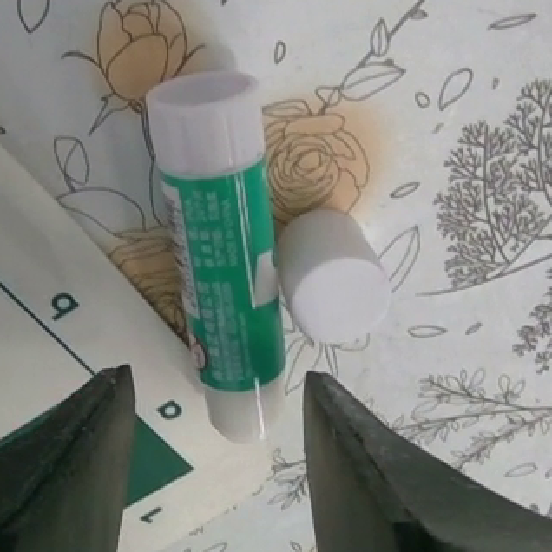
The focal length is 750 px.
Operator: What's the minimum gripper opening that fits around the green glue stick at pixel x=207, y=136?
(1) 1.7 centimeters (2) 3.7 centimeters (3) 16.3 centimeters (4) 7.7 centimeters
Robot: (1) 1.7 centimeters
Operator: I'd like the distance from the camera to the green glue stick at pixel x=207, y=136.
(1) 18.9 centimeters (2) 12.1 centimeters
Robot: (2) 12.1 centimeters
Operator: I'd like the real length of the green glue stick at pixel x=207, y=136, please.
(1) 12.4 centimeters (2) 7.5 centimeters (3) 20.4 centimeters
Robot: (2) 7.5 centimeters
